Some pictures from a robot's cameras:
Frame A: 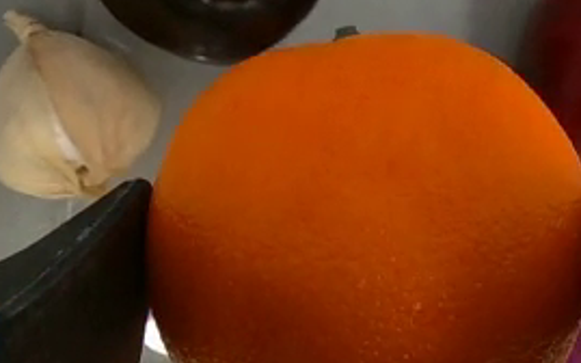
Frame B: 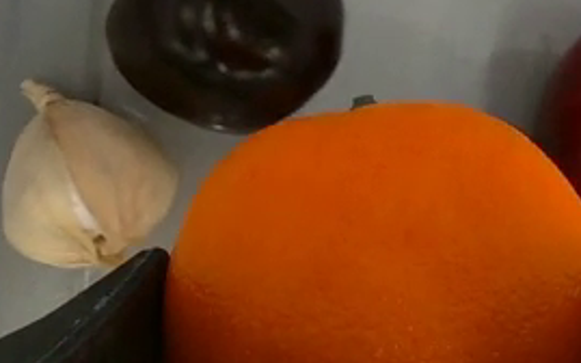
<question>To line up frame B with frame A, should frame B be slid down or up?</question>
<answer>up</answer>
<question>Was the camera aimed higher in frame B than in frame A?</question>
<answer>yes</answer>
